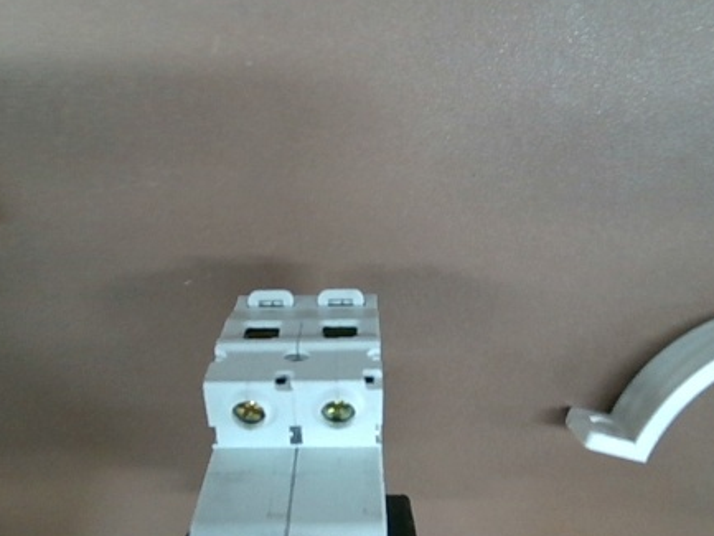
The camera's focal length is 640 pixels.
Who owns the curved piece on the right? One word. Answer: Unknown
Relative to the camera, is the breaker at 291,520 nearer than the spot at pixel 230,159? Answer: Yes.
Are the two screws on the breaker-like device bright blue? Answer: No, the screws are a brassy yellow.
Tell me the distance between the camera and the spot at pixel 558,429. Give it in cm. Reply in plain English. Answer: Roughly 22.1 centimetres.
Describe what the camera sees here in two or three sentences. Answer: A white two-pole device that looks like a circuit breaker is at the bottom of the view, with a bit of something black beside it. A curved white piece comes in from the right edge. Both are against a plain brownish surface.
